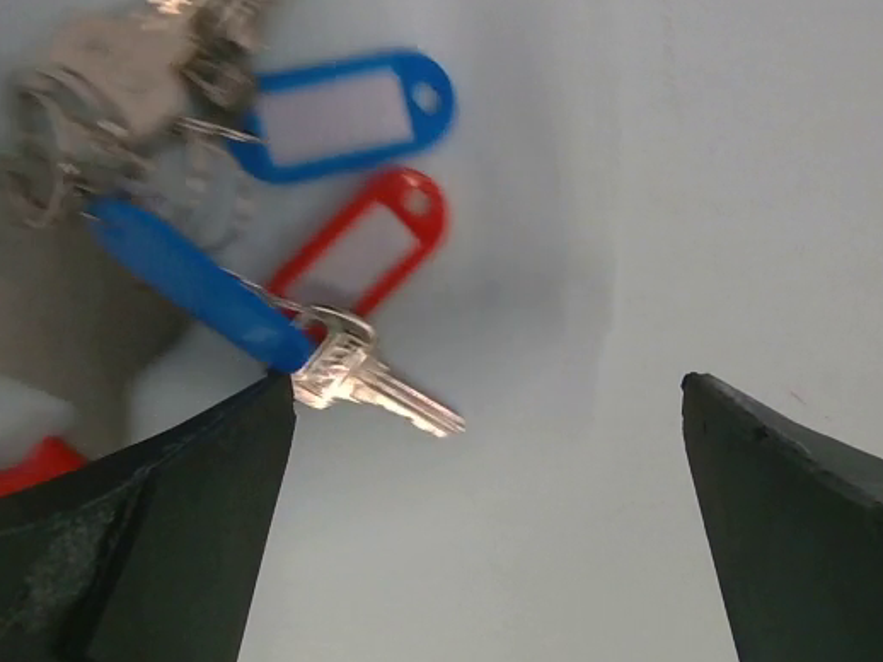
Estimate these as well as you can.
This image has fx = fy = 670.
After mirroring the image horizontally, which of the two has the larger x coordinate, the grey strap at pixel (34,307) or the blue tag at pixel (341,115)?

The grey strap.

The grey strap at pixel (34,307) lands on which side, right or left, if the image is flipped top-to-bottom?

Left.

